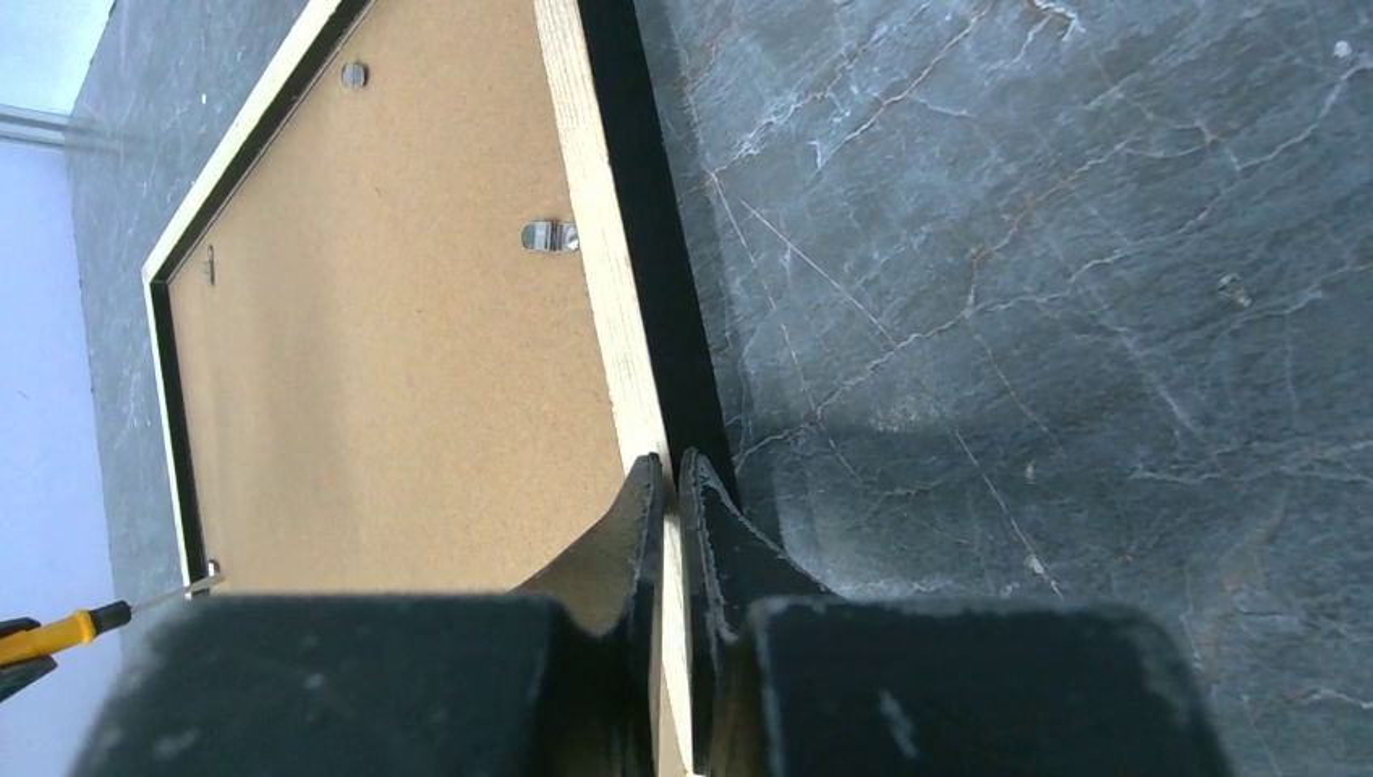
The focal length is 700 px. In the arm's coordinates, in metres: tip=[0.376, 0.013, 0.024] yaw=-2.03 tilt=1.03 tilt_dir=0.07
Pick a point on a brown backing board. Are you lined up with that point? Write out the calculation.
Brown backing board: at (397, 397)
Going straight down, the gripper lands at: (732, 458)
Error right in the image ≈ -0.145 m
Error up in the image ≈ 0.009 m
Image right, in the arm's axes = (cos(yaw), sin(yaw)) = (cos(-2.03), sin(-2.03)) = (-0.443, -0.896)
Image up, in the arm's axes = (-sin(yaw), cos(yaw)) = (0.896, -0.443)
Move = error right · image right + error up · image up = -0.145 · (-0.443, -0.896) + 0.009 · (0.896, -0.443) = (0.072, 0.126) m
Goal = tip + move = (0.376, 0.013) + (0.072, 0.126) = (0.448, 0.139) m
Length of the move = √(0.072² + 0.126²) = 0.145 m
Lined up (within 0.02 m)? 0.145 ≥ 0.02, so no
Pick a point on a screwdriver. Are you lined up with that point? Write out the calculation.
Screwdriver: at (68, 632)
Going straight down, the gripper lands at: (732, 458)
Error right in the image ≈ -0.354 m
Error up in the image ≈ -0.112 m
Image right, in the arm's axes = (cos(yaw), sin(yaw)) = (cos(-2.03), sin(-2.03)) = (-0.443, -0.896)
Image up, in the arm's axes = (-sin(yaw), cos(yaw)) = (0.896, -0.443)
Move = error right · image right + error up · image up = -0.354 · (-0.443, -0.896) + (-0.112) · (0.896, -0.443) = (0.056, 0.367) m
Goal = tip + move = (0.376, 0.013) + (0.056, 0.367) = (0.432, 0.380) m
Length of the move = √(0.056² + 0.367²) = 0.371 m
Lined up (within 0.02 m)? 0.371 ≥ 0.02, so no
